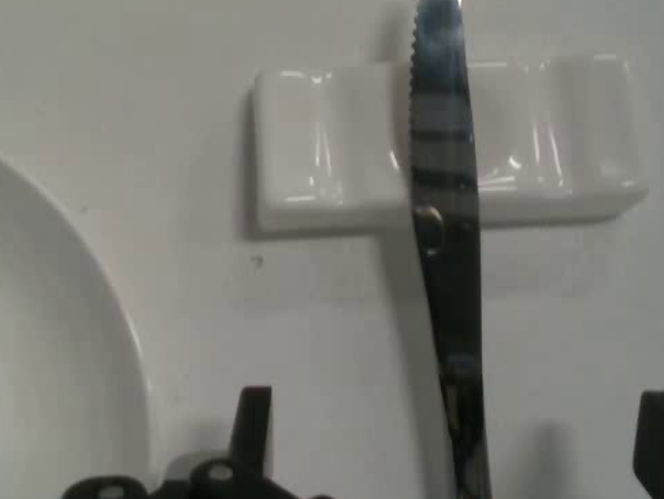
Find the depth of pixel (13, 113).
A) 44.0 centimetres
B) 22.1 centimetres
B
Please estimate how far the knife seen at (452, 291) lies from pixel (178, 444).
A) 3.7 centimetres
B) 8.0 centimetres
B
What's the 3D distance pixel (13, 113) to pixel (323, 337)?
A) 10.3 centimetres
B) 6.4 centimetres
A
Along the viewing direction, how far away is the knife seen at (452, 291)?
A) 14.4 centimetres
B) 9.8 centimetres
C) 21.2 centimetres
C
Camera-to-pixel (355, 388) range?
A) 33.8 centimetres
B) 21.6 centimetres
B
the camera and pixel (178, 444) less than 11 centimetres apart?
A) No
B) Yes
A
